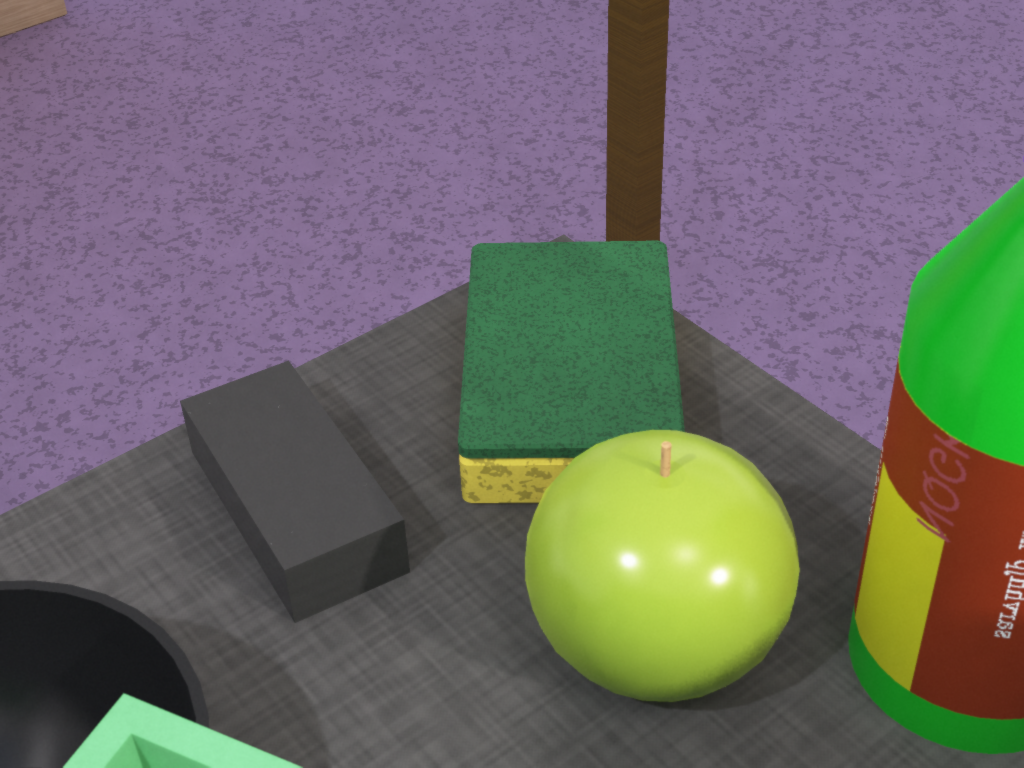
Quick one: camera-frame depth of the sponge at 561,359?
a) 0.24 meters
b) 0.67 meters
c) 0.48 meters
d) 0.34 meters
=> c
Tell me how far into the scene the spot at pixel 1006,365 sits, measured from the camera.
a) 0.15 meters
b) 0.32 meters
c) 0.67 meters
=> b
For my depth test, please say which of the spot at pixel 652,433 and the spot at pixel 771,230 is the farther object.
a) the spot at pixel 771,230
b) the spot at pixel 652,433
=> a
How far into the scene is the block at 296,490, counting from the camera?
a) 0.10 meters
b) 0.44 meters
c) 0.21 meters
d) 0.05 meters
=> b
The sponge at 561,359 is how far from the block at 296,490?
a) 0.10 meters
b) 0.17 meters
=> a
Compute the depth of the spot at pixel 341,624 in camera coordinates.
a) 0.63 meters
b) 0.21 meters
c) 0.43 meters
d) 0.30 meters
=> c
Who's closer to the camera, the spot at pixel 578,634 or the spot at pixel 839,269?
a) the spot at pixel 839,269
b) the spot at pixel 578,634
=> b
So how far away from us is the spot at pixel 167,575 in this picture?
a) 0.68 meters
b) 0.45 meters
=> b
